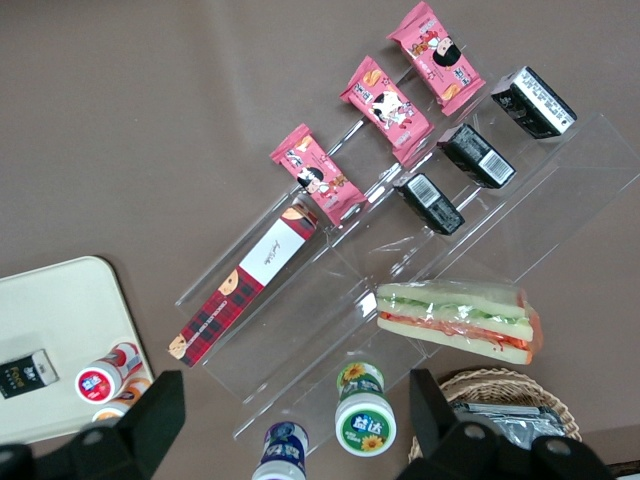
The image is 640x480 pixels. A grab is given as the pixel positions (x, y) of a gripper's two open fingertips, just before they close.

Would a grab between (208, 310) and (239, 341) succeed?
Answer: No

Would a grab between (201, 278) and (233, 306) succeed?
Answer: No

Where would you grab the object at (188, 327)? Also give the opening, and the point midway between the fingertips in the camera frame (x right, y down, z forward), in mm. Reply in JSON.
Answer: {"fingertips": [[225, 267], [263, 299]], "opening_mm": 61, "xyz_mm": [-100, 54, 483]}

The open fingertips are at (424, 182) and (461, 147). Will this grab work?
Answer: No

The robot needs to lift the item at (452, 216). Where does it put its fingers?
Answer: [[407, 218], [444, 185]]

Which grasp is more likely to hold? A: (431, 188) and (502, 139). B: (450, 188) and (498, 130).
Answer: B

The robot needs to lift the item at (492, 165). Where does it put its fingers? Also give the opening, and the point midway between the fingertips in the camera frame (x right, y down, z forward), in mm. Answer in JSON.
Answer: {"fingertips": [[455, 176], [489, 139]], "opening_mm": 52, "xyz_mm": [159, -89, 413]}

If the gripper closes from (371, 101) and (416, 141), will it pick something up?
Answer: No

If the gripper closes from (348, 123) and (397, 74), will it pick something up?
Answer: Yes

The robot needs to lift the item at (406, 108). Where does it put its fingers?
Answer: [[366, 132], [406, 92]]

